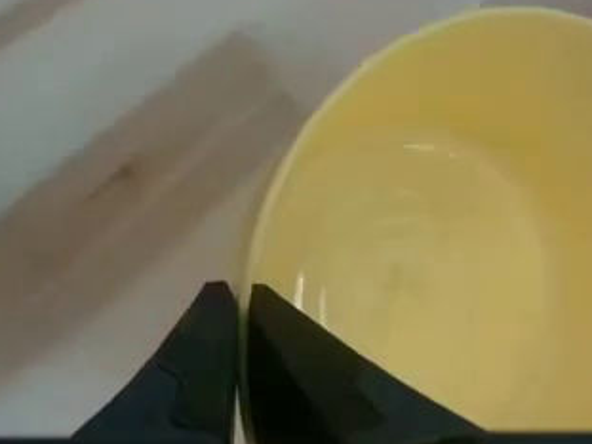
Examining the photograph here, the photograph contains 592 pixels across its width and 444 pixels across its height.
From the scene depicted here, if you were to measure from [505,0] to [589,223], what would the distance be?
10.3 cm

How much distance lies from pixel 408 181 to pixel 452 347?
4.2 centimetres

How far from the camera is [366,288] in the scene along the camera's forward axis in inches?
5.90

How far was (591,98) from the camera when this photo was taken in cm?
14.5

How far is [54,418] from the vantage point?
0.536 feet

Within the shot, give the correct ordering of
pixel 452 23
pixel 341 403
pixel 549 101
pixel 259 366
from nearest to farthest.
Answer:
pixel 341 403, pixel 259 366, pixel 452 23, pixel 549 101

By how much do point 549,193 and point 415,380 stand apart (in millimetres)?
55

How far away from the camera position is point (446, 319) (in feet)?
0.521

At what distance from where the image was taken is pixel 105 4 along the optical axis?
0.167 meters

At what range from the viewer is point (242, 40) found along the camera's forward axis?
0.186 metres

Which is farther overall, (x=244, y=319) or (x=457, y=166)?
(x=457, y=166)

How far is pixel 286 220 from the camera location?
0.138m

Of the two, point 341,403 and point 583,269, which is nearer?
point 341,403

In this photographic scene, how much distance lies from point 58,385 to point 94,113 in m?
0.076

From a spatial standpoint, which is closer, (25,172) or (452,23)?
(452,23)

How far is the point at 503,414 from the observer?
0.535 ft

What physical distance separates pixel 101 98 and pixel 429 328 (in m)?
0.105

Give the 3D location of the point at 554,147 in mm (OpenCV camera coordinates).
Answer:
(58, -17, 154)

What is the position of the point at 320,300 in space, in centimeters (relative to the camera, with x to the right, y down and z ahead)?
(0.5, 1.8, 14.4)

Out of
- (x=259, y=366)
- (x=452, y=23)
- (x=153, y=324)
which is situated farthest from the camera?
(x=153, y=324)

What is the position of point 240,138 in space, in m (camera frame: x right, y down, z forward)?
(-0.017, -0.025, 0.186)

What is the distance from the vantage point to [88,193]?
16.6 centimetres

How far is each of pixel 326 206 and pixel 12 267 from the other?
85mm
